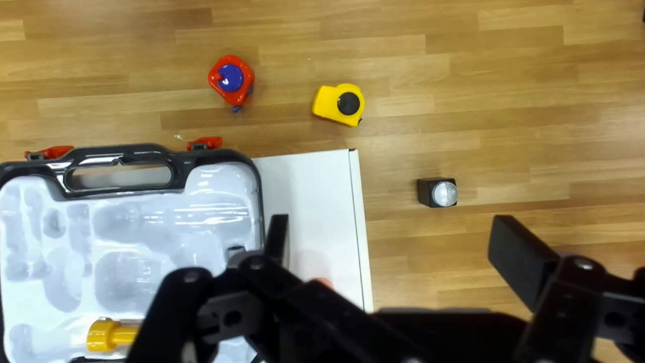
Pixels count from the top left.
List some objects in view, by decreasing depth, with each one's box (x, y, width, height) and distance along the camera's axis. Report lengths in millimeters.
1. black cube with knob: [417, 177, 41, 31], 456 mm
2. black plastic tool case: [0, 144, 265, 219], 367 mm

